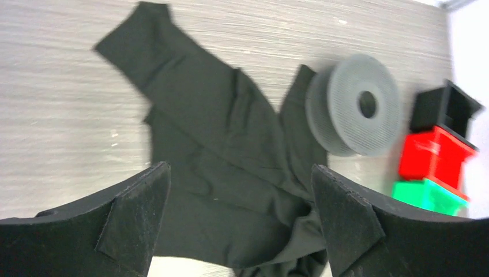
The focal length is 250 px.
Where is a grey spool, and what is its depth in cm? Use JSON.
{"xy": [353, 109], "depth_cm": 46.0}
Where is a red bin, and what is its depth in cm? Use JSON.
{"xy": [435, 152], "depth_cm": 52.1}
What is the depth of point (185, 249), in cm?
39.5
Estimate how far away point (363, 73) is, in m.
0.479
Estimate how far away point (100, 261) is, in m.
0.078
